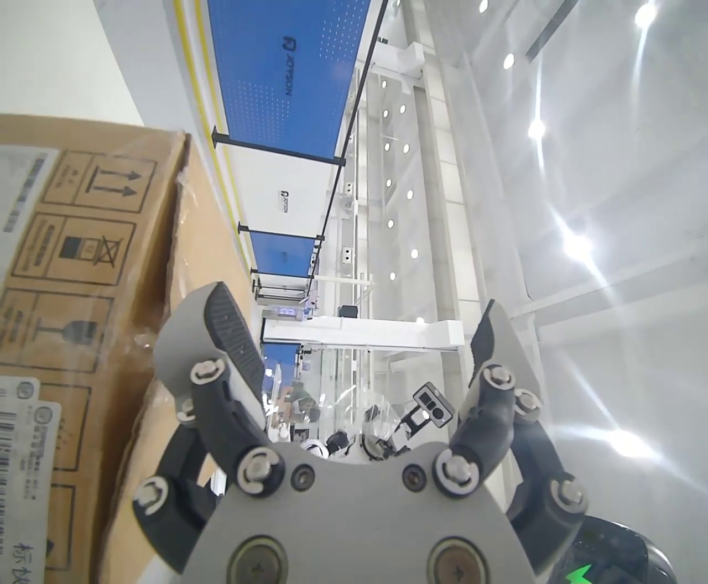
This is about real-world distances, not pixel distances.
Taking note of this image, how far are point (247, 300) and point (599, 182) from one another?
6.181 meters

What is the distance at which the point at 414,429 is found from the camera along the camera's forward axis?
1.468 ft

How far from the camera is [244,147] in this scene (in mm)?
2271

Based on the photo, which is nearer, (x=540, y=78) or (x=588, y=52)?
(x=588, y=52)

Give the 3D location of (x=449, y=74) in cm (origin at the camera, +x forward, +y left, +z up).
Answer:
(758.3, -258.5, 648.6)

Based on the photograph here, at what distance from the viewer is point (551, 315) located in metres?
5.412

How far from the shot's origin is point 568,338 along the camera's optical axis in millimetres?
4996

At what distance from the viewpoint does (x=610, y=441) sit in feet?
13.030

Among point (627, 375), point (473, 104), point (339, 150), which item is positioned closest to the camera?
point (339, 150)

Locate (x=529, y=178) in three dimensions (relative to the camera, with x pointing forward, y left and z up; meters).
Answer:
(5.777, -3.738, 2.536)

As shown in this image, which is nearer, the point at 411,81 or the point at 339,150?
the point at 339,150

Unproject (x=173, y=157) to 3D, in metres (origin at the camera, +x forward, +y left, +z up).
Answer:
(0.141, 0.105, 0.075)

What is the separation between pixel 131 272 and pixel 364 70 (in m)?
2.237

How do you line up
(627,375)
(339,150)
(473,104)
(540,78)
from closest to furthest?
1. (339,150)
2. (627,375)
3. (540,78)
4. (473,104)

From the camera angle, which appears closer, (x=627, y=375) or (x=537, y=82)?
(x=627, y=375)

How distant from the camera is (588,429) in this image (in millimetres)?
4376

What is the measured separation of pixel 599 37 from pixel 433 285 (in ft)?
18.904

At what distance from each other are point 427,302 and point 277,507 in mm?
7242

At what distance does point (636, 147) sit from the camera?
3.725 meters

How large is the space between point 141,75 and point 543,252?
662.0cm

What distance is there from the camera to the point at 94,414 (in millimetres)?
97

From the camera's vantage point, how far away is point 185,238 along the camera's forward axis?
14.6 cm

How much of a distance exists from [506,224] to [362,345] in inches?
177.31
